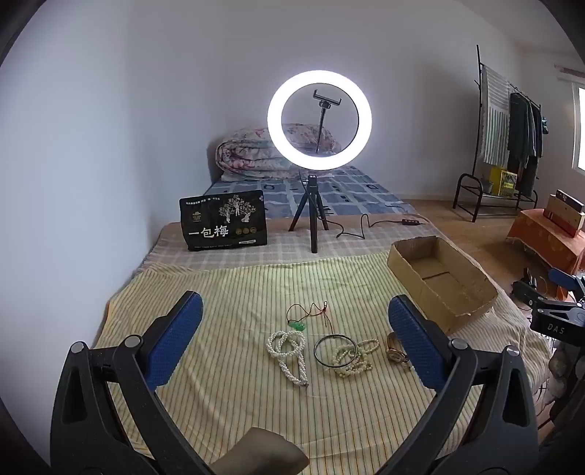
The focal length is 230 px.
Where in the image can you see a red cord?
(298, 325)

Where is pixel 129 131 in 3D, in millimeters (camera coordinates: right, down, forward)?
(-435, -264, 438)

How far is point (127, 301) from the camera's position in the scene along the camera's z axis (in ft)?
1.235

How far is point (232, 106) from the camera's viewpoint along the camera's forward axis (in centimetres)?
150.2

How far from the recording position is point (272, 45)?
50.57 inches

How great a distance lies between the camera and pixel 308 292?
1.494 feet

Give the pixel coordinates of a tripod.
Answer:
(319, 117)

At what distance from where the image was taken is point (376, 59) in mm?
1351

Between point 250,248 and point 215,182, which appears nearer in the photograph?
point 250,248

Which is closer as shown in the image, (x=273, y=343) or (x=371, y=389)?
(x=371, y=389)

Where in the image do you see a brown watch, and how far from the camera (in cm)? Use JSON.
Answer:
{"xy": [395, 353], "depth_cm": 30.5}

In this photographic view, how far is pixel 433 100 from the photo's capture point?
4.921 feet

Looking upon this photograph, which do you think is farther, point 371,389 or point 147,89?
point 147,89

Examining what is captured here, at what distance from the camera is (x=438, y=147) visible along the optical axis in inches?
67.69

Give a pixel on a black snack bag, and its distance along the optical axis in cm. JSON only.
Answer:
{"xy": [223, 221], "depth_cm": 58.6}

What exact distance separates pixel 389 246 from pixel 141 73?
0.896 metres

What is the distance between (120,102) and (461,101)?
8.352 feet

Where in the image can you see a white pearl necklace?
(287, 347)

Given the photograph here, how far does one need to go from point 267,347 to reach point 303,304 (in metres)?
0.123

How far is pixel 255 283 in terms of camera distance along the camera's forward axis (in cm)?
47.7

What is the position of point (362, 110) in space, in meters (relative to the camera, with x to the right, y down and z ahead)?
(0.169, -0.293, 0.477)

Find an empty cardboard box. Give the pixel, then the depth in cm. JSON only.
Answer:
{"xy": [442, 278], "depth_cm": 45.6}

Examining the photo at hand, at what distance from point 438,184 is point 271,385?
232.3cm
